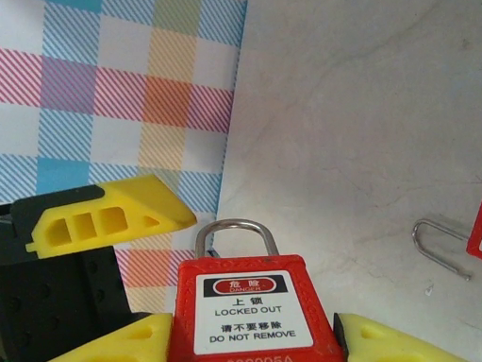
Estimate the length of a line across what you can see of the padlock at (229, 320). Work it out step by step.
True span ≈ 3.7 cm
Edges: (174, 320), (327, 320)
Span in the image = 327 - 174 = 153 px
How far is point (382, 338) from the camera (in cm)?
7.6
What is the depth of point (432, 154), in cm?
29.3
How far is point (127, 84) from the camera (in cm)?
68.6
